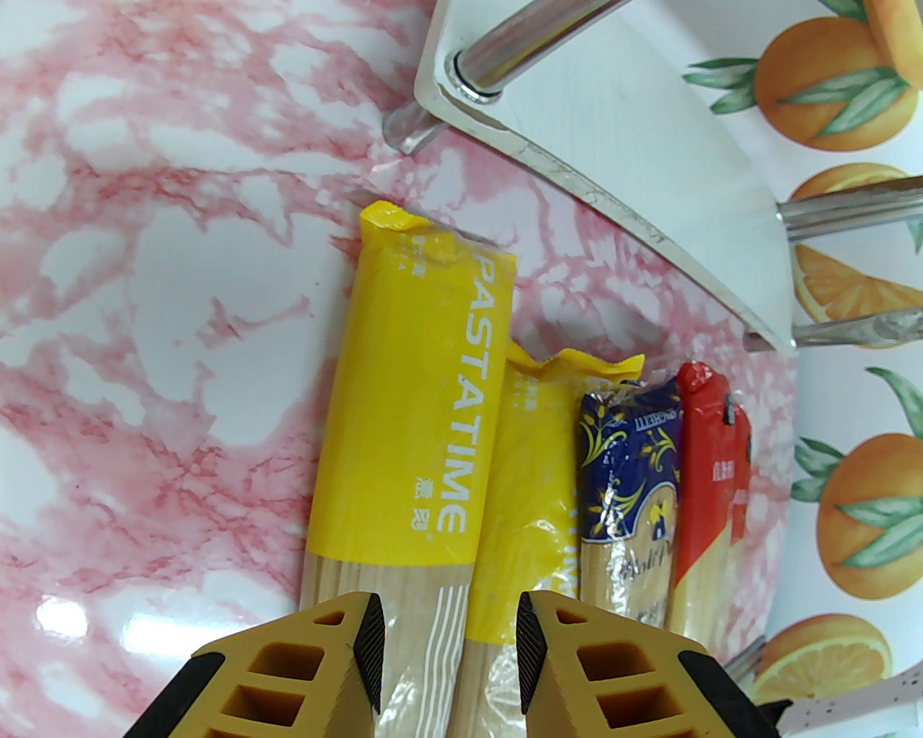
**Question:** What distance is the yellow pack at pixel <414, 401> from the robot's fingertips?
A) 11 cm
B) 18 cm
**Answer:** A

